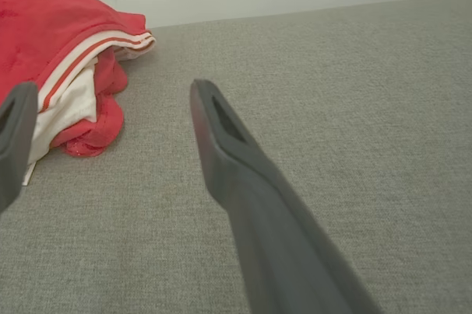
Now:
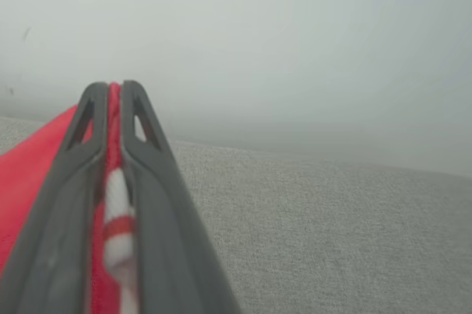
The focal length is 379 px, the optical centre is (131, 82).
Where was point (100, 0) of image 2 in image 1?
out of view
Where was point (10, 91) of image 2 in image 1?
hidden
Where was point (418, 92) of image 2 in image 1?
out of view
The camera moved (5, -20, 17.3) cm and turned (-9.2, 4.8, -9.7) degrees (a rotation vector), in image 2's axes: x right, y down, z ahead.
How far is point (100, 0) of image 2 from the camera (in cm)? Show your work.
Match in image 1: out of view, so can't triangulate
Depth ≈ 37.9 cm
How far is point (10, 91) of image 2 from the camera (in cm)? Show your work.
Match in image 1: hidden, so can't triangulate
Depth ≈ 46.9 cm
